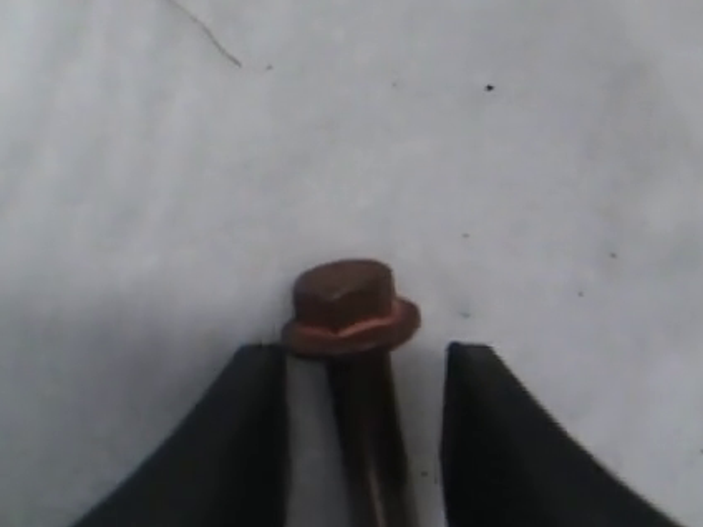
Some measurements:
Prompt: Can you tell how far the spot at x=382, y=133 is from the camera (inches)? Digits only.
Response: 4.8

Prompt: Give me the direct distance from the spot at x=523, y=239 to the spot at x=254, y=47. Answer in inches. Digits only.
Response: 2.1

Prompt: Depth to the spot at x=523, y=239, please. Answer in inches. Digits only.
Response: 5.2

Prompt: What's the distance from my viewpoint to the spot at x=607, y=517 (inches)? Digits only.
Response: 3.0

